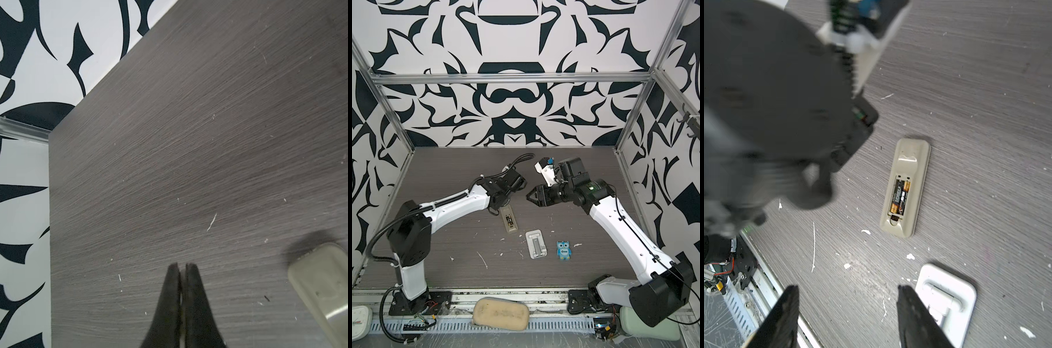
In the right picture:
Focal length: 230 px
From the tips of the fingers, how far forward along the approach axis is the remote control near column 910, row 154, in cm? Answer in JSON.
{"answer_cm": 24.3}
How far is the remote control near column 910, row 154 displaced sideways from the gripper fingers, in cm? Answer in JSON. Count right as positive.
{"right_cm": 9.1}
